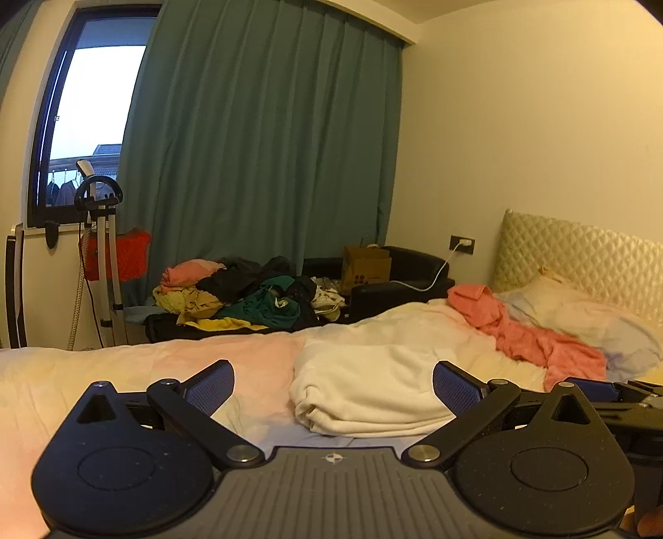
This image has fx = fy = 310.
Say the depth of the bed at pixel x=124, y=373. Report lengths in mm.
about 565 mm

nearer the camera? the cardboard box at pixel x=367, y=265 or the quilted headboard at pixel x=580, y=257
the quilted headboard

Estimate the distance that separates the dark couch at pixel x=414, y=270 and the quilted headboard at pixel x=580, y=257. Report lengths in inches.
about 38.9 in

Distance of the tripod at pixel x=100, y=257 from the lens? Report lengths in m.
about 0.945 m

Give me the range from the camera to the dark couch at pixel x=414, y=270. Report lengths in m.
about 1.834 m

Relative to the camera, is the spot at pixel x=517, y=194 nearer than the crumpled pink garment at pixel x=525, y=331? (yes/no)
no

